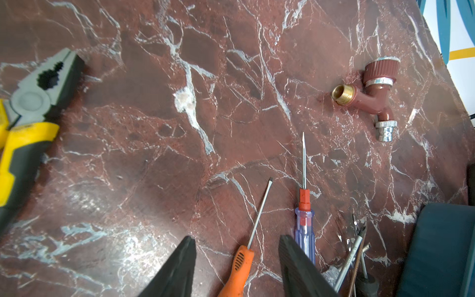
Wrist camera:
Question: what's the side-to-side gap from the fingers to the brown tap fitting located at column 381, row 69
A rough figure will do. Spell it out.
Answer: Right: twenty centimetres

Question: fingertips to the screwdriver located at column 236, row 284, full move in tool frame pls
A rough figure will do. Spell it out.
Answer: Left: zero centimetres, down: nine centimetres and forward: two centimetres

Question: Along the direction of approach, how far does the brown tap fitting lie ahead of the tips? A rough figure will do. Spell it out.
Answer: Eighteen centimetres

